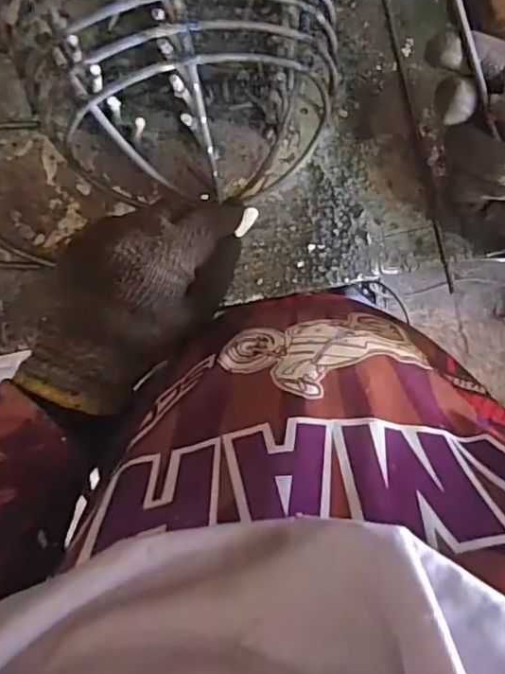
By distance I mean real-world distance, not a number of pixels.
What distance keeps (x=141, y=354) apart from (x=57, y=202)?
0.135m

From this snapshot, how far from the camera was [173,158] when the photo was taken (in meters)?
0.425

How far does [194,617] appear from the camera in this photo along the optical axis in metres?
0.200

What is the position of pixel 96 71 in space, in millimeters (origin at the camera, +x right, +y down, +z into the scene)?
(-91, -157, 330)

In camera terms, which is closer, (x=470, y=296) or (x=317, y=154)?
(x=317, y=154)

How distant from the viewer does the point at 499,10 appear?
0.355 m

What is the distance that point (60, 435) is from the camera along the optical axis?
14.56 inches

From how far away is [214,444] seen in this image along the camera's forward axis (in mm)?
291

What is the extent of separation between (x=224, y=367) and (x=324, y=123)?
8.54 inches

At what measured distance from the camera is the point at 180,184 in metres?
0.428

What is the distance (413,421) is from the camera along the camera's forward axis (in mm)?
295

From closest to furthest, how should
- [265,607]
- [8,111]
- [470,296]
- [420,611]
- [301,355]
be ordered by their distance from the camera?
[420,611], [265,607], [301,355], [8,111], [470,296]

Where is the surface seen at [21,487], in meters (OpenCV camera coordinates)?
(-0.125, 0.077, 0.366)

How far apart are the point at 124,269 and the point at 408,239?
0.217 metres

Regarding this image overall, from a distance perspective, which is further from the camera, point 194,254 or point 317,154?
point 317,154

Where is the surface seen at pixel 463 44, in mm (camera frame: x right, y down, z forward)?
(115, -159, 278)

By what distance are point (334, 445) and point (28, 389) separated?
19.7 cm

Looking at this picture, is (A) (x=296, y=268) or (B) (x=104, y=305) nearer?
(B) (x=104, y=305)

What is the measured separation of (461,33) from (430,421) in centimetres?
20.7

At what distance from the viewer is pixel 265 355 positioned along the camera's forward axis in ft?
1.101

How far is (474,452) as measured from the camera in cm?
27.8

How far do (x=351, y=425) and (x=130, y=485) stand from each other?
10.3cm

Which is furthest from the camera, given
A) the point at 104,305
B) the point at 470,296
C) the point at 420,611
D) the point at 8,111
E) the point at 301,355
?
the point at 470,296
